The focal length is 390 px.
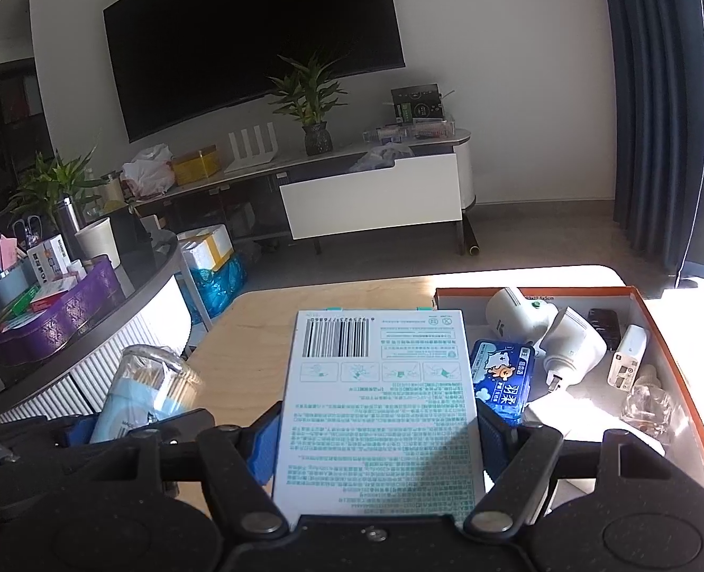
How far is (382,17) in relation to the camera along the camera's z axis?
49.97 inches

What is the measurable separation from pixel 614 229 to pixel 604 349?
4.602 feet

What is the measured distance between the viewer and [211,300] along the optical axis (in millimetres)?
1354

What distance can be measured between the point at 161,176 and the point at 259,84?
565 mm

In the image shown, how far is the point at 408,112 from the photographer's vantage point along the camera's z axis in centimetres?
144.3

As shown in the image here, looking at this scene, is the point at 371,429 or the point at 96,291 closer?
the point at 371,429

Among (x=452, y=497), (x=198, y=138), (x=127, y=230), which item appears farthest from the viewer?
(x=198, y=138)

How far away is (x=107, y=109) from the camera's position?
1.622 metres

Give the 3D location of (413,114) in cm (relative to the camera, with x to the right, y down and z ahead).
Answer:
(23.1, -67.5, 144.0)

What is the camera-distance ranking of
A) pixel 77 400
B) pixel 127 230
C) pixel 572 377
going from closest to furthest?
pixel 572 377, pixel 77 400, pixel 127 230

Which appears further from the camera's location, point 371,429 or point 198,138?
point 198,138

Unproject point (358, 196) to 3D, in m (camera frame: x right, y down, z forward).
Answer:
(0.020, -0.290, 1.258)

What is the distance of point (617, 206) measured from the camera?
4.441 ft

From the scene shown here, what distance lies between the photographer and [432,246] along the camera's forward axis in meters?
1.518

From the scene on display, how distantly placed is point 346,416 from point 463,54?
5.236 feet

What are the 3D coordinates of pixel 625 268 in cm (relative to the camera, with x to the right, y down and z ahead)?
(93.4, -7.6, 112.1)

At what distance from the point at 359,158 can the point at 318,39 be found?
57.1 centimetres

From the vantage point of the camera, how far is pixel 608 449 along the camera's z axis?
0.070 m

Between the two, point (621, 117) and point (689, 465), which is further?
point (621, 117)

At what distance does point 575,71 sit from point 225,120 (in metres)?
1.491

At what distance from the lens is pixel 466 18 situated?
4.054 feet

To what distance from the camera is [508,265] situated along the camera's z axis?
1.293 m

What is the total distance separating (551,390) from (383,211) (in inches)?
40.80
